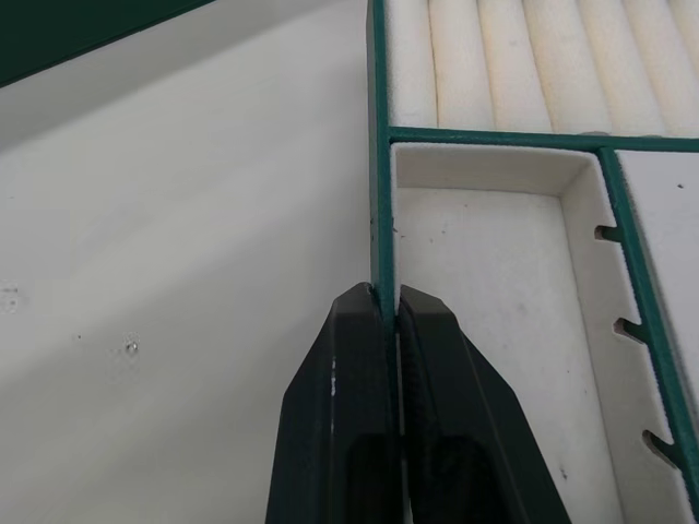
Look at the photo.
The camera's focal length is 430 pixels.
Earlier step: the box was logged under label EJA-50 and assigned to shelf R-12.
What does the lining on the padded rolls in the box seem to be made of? Soft, velvety fabric
Give me the range from the camera to the tray at <384, 163>. 102 millimeters
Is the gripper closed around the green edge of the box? Yes, it is
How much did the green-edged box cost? Can't tell from the photo
Can you tell if point <141, 341> is more than 300 millimeters away from the camera? no
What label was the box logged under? The box was logged under label EJA-50.
the depth at point <493, 305>? 109 millimeters
